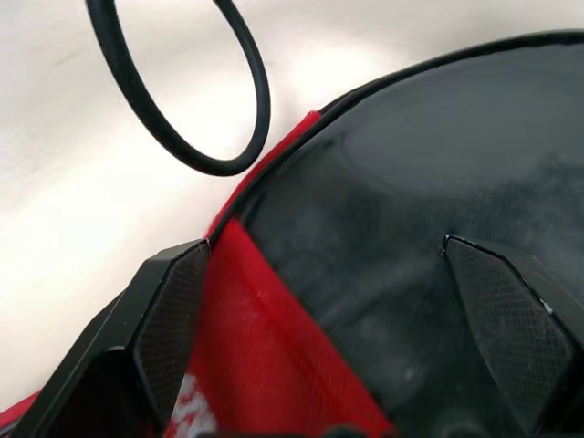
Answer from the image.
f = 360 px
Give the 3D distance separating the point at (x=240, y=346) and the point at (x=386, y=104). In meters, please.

0.100 meters

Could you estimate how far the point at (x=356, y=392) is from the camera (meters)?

0.088 meters

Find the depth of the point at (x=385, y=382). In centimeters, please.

8.8 centimeters

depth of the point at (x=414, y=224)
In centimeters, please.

10.9 centimeters

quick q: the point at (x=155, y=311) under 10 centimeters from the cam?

yes

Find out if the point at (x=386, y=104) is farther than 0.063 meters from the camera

yes

